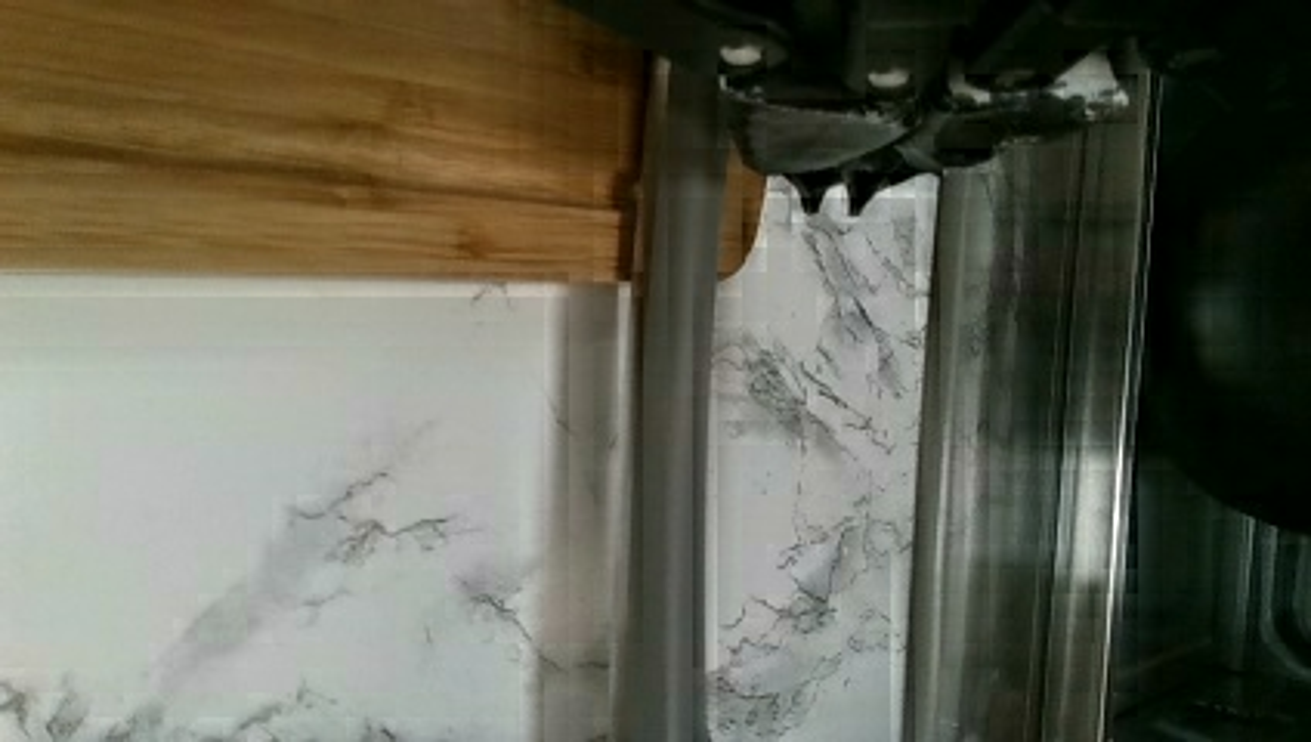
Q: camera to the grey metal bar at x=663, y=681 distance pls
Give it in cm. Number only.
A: 17.9
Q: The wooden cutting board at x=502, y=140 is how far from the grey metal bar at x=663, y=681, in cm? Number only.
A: 10.4
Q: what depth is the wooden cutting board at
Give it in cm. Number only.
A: 17.3
